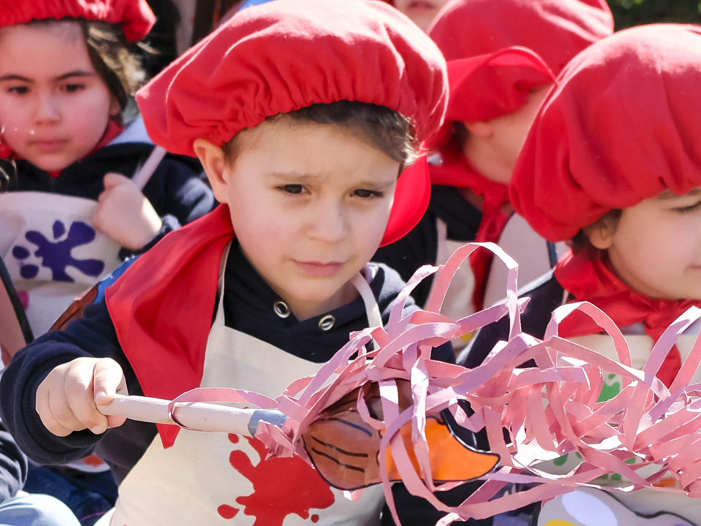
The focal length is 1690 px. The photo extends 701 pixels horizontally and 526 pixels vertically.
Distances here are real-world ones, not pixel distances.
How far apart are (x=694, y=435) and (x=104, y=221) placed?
1773mm

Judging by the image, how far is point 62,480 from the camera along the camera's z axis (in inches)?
119

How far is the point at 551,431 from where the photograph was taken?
1796 mm

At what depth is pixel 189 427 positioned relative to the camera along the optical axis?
1930mm

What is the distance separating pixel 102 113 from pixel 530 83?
3.04 ft

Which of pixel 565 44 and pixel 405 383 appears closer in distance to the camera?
pixel 405 383

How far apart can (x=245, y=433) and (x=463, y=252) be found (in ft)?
1.14

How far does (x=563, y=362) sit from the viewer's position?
79.0 inches

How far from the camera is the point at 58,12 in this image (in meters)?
3.37

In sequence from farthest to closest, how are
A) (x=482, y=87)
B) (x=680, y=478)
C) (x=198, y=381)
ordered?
(x=482, y=87), (x=198, y=381), (x=680, y=478)

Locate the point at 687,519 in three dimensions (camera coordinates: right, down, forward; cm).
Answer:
(51, 39, 256)

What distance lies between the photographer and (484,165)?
10.3 ft

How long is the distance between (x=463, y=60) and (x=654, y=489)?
3.11 feet

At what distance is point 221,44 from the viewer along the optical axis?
2.17 m

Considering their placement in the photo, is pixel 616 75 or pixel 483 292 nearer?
pixel 616 75

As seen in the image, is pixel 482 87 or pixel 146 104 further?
pixel 482 87

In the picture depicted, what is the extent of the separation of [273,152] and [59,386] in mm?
412

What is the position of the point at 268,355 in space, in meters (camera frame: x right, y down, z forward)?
(-0.11, 0.13, 2.29)

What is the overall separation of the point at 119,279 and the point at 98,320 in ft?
0.21

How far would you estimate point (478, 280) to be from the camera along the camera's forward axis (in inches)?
123

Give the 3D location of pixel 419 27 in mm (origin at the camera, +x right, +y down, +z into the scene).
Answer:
(130, -444, 3239)

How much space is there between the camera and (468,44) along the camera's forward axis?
308 centimetres

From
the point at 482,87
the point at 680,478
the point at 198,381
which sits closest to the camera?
the point at 680,478
